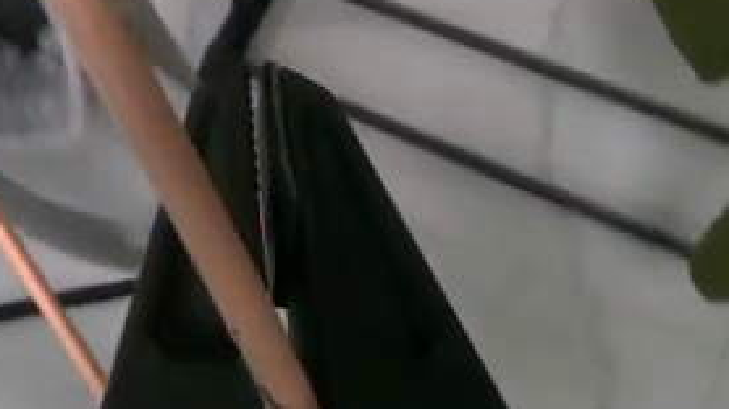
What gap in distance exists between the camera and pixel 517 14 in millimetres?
1122

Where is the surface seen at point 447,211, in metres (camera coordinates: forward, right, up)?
(1.056, 0.093, -0.006)

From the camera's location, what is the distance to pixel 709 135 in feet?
3.529

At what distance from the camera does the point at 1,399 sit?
980 mm

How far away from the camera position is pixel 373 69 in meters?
1.098

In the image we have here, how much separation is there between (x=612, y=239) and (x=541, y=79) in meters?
0.208

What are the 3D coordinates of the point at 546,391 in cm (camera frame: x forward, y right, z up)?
(101.4, 19.2, -20.4)

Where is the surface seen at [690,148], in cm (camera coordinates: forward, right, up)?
(107.9, 37.2, 7.0)

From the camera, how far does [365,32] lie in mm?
1110

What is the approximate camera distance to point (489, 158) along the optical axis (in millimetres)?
1072

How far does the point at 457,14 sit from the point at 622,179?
0.283 metres

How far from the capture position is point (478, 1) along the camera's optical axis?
112.7 cm

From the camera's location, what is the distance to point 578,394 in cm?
101.5

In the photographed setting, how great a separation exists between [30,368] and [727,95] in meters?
0.896

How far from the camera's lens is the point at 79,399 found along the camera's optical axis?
98.7cm
